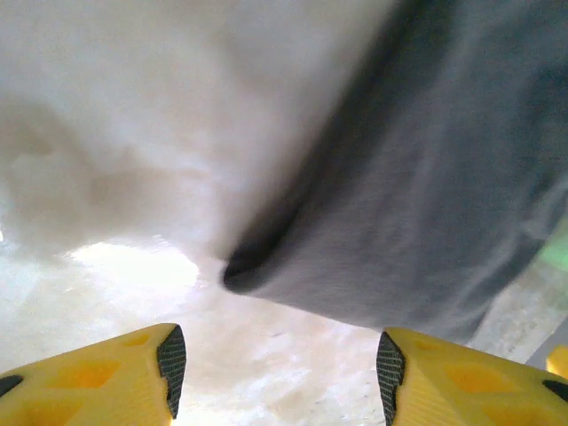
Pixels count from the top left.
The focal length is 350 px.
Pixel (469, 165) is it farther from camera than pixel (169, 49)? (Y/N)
Y
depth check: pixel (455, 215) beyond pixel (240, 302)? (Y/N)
Y
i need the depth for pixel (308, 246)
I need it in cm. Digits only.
13.1
